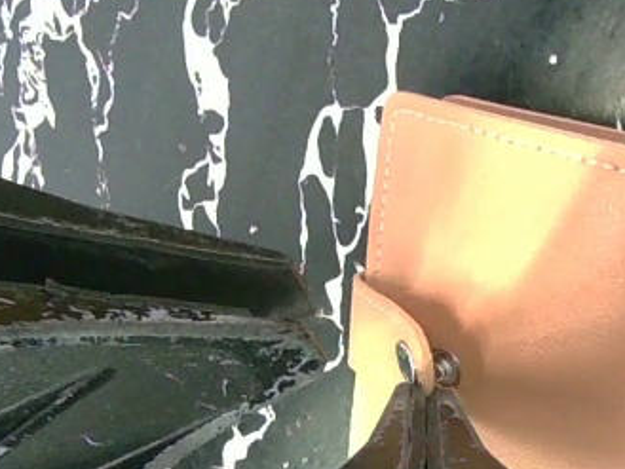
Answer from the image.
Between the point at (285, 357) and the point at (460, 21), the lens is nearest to the point at (285, 357).
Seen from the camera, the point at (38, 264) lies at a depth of 13.3 cm.
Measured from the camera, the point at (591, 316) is 11.8 cm away.
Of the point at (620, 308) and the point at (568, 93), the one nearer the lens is the point at (620, 308).
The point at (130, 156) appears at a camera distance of 24.8 cm.
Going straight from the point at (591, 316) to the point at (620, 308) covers 0.5 cm.
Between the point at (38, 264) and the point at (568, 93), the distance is 10.0 cm.
